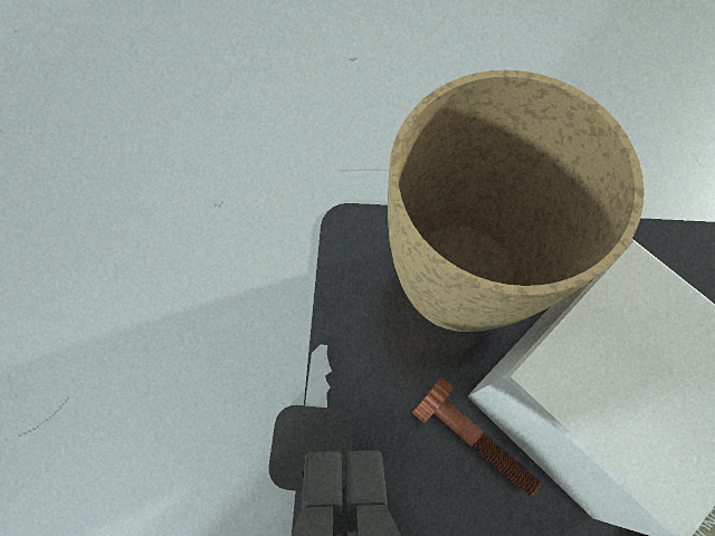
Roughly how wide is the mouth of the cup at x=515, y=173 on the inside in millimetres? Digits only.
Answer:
50
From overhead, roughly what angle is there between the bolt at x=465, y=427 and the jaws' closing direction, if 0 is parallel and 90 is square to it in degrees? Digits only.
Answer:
43
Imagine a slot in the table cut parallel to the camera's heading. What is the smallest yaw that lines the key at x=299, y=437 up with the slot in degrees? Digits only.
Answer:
8
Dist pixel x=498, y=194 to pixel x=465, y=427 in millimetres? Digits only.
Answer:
71
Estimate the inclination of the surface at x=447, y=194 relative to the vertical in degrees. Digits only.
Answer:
10
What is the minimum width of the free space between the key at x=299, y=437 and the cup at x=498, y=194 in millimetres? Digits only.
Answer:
31
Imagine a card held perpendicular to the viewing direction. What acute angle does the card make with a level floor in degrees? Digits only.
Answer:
19
